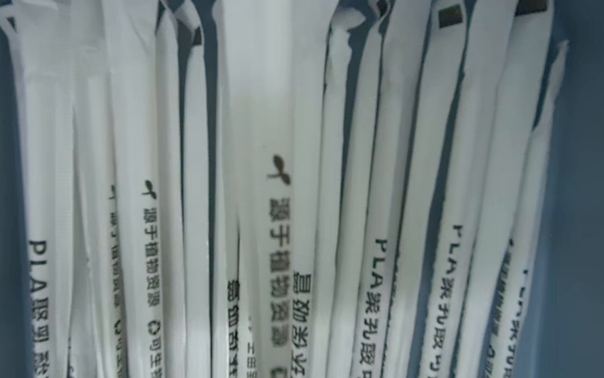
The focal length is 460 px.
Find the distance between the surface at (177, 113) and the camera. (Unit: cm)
~13.1cm

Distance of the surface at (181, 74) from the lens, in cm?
~13.0cm

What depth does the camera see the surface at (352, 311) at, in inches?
~5.7in

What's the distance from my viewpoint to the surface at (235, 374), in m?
~0.143m

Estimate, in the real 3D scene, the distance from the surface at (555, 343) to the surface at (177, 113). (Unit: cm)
~14.0cm

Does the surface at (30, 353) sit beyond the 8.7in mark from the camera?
nope

